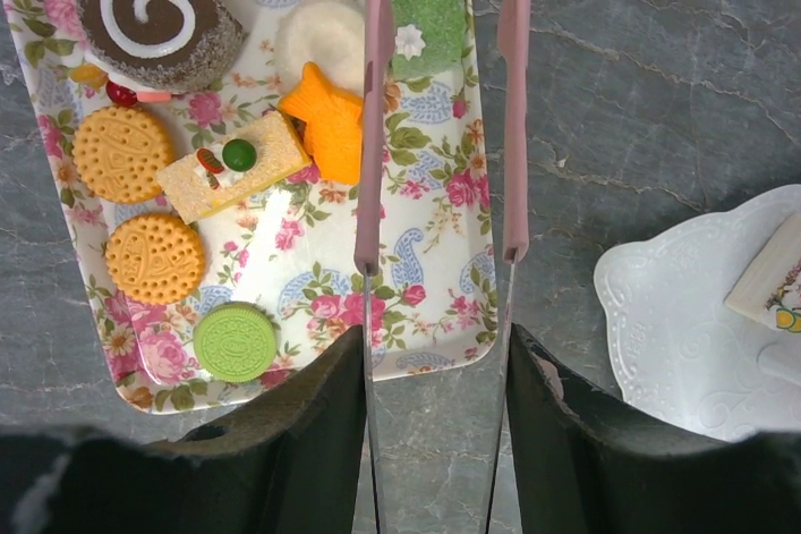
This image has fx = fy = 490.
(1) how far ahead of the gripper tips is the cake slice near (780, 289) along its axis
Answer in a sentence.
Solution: Depth-wise, along the approach, the cake slice near (780, 289) lies in front of the fingers by 95 millimeters.
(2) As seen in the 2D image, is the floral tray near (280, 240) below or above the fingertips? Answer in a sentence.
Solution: In the 2D image, the floral tray near (280, 240) is above the fingertips.
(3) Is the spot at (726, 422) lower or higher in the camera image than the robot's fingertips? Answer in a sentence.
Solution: The spot at (726, 422) is lower in the camera image.
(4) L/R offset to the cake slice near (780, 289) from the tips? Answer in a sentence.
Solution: Measured left/right from the fingertips, the cake slice near (780, 289) sits 204 millimeters to the right.
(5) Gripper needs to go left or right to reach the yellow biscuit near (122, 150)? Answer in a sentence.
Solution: Relative to the end effector, the yellow biscuit near (122, 150) falls on the left.
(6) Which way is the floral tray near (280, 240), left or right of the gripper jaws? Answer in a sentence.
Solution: The side of the gripper that the floral tray near (280, 240) is on is the left.
